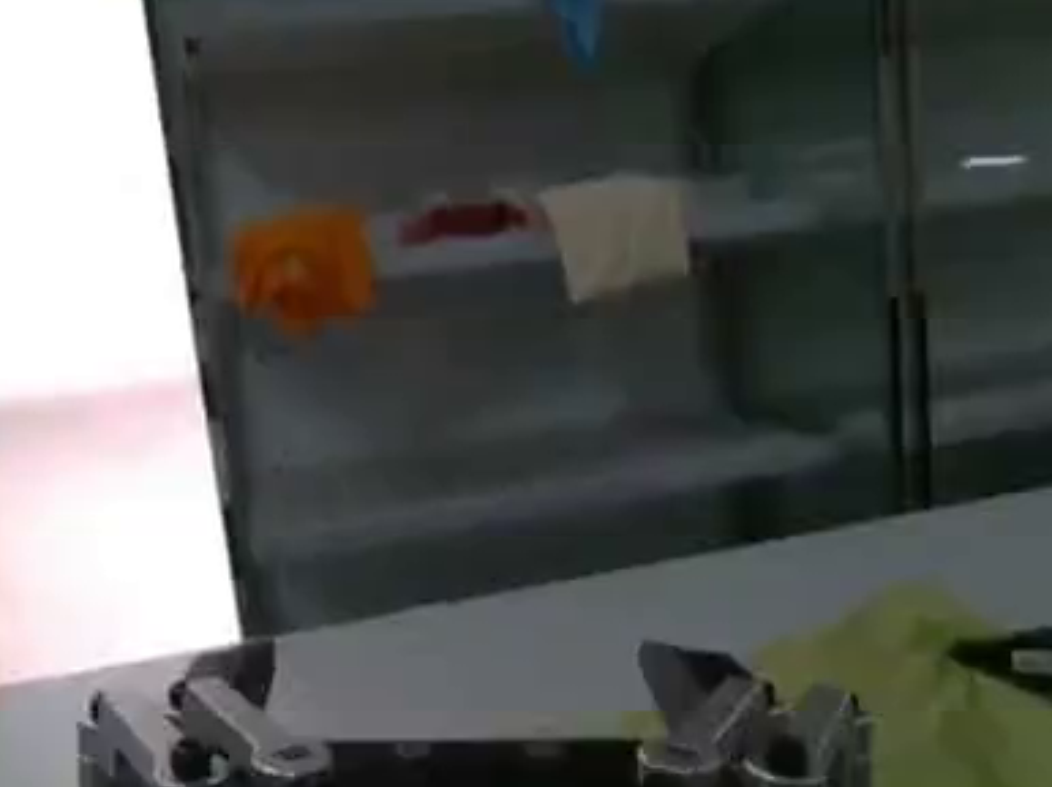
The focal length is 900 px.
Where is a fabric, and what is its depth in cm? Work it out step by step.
Location: (617, 219)
Opposite edges: (606, 177), (634, 288)
Size in the image = √((634 - 606)² + (288 - 177)²) = 114 px
Real size ≈ 16.0 cm
Depth = focal length · real size / size in the image = 900 · 16.0 / 114 = 126.3 cm
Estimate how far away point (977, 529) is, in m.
0.74
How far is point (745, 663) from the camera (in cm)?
56.6
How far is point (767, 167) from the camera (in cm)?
145.6
